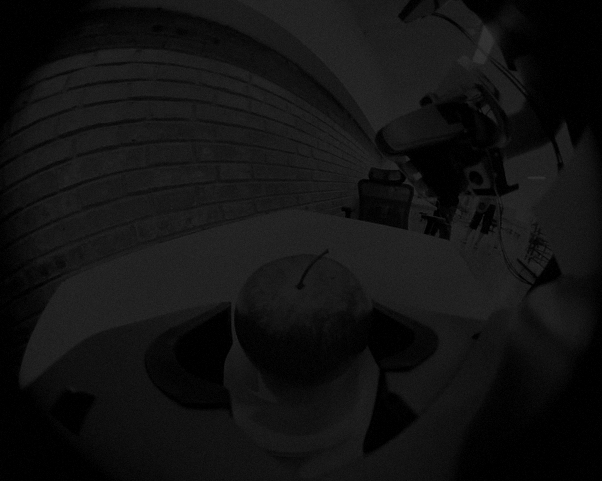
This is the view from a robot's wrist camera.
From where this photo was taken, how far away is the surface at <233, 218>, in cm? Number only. 42.3
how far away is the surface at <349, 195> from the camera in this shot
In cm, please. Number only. 120.6
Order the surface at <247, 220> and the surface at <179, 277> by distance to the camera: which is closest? surface at <179, 277>
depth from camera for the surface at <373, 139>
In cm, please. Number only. 136.5
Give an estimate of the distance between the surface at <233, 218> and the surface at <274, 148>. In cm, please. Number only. 30.2
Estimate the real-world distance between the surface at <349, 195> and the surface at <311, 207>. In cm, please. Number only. 62.1
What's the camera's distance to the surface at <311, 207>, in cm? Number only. 76.2
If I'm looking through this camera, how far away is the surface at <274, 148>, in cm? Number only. 47.7
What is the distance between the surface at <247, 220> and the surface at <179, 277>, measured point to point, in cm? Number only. 30.1
